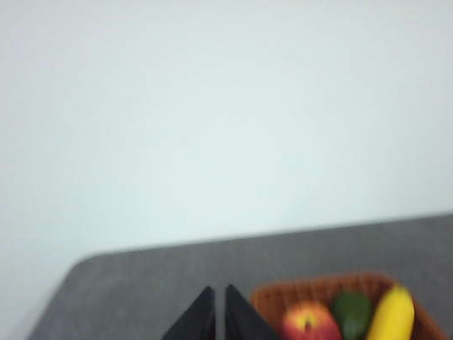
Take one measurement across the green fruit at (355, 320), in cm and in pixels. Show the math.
True size: about 6.1 cm
Opposite edges: (345, 291), (362, 338)
Apparent size = sqrt((362 - 345)^2 + (338 - 291)^2) = 50 px
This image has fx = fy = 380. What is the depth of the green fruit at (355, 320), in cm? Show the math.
Depth = focal length * true size / apparent size = 380 * 6.1 / 50 = 46.4 cm
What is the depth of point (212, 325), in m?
0.105
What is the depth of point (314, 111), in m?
0.704
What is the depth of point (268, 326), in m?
0.095
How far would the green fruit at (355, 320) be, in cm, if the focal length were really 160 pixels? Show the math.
Depth = focal length * true size / apparent size = 160 * 6.1 / 50 = 19.5 cm
